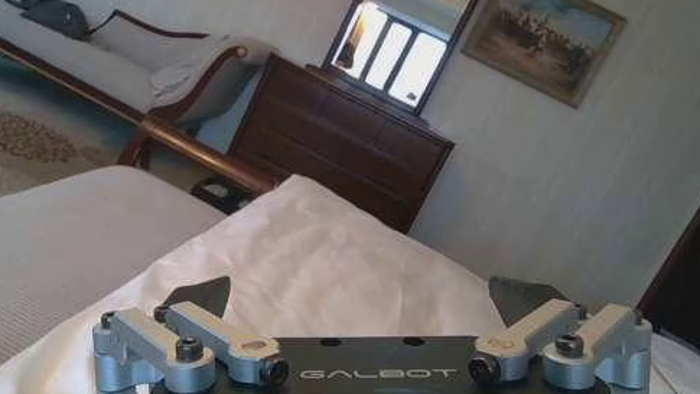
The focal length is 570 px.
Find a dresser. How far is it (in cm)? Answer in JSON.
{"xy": [309, 124], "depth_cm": 325.0}
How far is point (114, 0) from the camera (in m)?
3.762
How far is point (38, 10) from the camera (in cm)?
347.3
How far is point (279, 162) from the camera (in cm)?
329.5
